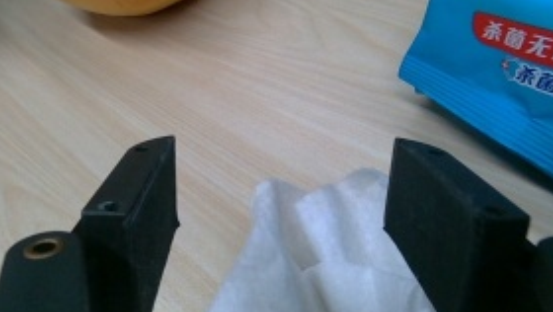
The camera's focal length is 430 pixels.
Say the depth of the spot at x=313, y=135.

7.8 inches

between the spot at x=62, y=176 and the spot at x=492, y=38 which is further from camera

the spot at x=62, y=176

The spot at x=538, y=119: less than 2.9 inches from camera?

no

